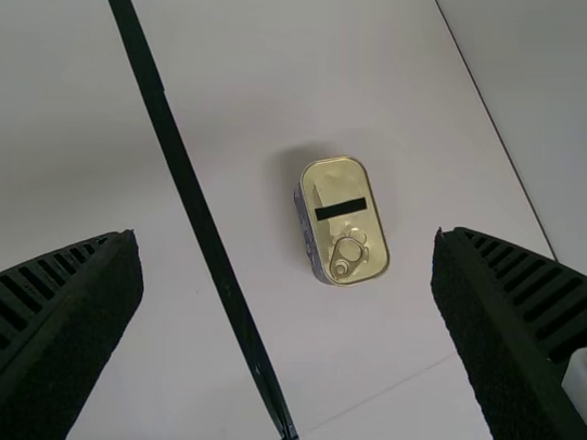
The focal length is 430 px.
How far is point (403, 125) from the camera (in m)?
0.420
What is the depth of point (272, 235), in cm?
36.9
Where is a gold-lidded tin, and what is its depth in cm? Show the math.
Pixel: (334, 200)
Opposite edges: (323, 160), (356, 283)
Span in pixels = sqrt((356 - 323)^2 + (283 - 160)^2) = 127 px
Real span ≈ 10.0 cm
Depth = focal length * real span / span in pixels = 430 * 10.0 / 127 = 33.9 cm
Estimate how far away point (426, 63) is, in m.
0.441
